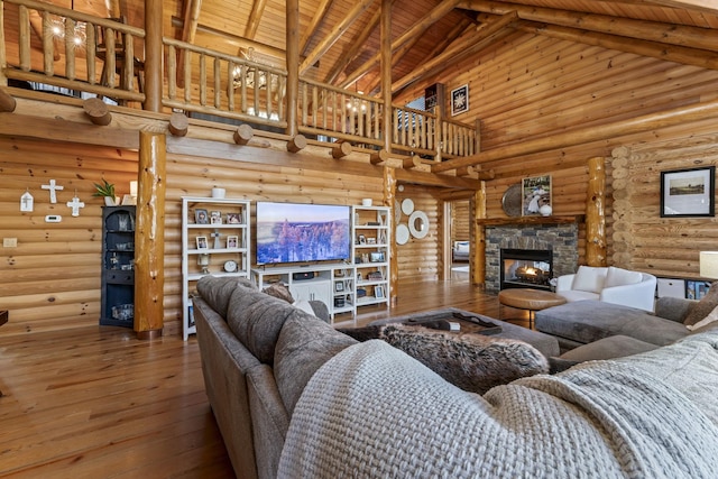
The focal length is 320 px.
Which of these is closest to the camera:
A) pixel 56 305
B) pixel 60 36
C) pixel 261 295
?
pixel 261 295

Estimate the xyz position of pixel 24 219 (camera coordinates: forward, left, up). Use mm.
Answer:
(3943, 4108, 248)

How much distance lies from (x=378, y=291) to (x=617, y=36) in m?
5.18

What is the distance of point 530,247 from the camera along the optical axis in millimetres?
5887

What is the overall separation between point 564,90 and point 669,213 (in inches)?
102

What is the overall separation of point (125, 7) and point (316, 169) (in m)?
5.08

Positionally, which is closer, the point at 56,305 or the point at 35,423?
the point at 35,423

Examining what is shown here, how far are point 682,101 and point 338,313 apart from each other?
5.48 m

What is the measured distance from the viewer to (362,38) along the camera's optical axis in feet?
22.8

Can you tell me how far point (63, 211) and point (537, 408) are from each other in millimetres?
5520

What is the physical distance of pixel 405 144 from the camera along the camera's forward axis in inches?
237

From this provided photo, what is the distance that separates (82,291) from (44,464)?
10.7ft

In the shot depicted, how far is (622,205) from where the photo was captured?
4703 mm

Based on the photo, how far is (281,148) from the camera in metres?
4.54

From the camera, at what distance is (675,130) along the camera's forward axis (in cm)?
432

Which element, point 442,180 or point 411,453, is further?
point 442,180

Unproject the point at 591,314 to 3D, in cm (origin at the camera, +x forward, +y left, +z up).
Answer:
(290, -210, -68)

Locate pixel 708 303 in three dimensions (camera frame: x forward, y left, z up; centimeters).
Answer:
(237, -257, -47)

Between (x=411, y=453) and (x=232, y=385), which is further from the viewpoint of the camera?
(x=232, y=385)

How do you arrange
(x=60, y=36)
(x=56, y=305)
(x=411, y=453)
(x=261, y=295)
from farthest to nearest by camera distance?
(x=60, y=36) → (x=56, y=305) → (x=261, y=295) → (x=411, y=453)

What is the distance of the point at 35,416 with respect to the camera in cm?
208

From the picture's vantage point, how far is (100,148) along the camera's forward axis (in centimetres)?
420

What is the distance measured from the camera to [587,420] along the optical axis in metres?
0.46
